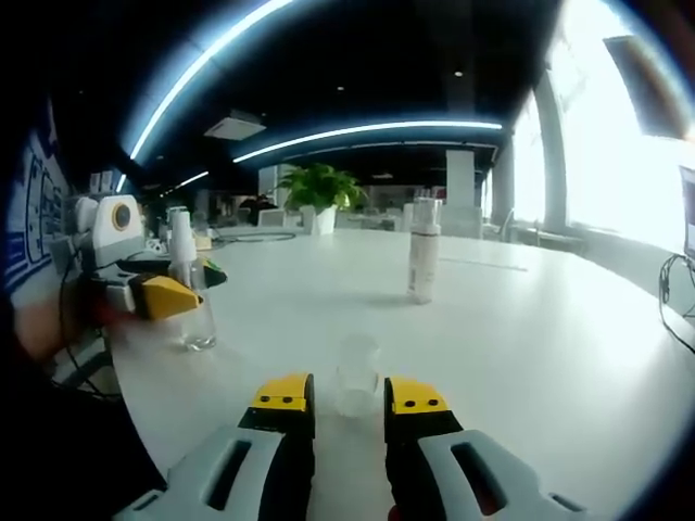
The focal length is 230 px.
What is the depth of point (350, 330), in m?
0.204
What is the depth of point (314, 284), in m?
0.331
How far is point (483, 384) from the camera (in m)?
0.122
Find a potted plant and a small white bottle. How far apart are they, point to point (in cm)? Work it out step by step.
Potted plant: pixel (319, 189), depth ≈ 88.5 cm
Small white bottle: pixel (426, 230), depth ≈ 25.1 cm
Offset in the image plane ≈ 36.2 cm
Depth offset = 88.5 - 25.1 = 63.4 cm
Total distance = √(offset in the image plane² + depth offset²) = √(36.2² + 63.4²) = 73.0 cm
